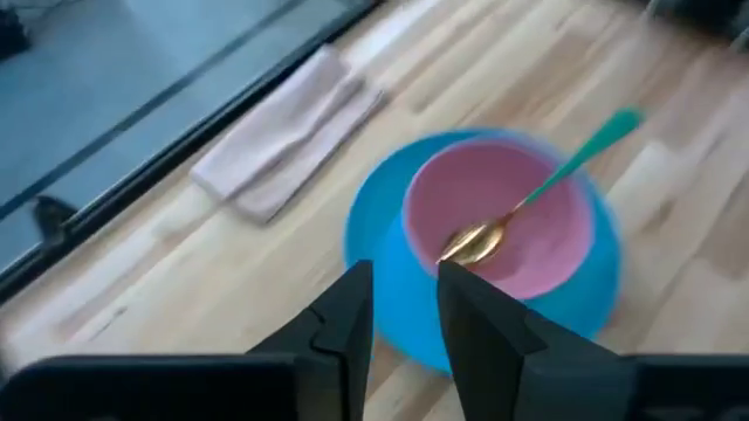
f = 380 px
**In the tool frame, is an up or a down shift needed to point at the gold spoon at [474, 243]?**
down

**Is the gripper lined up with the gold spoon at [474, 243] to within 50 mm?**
no

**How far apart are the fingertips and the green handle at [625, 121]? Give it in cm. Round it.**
27

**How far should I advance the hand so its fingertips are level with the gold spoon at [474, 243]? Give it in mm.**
222

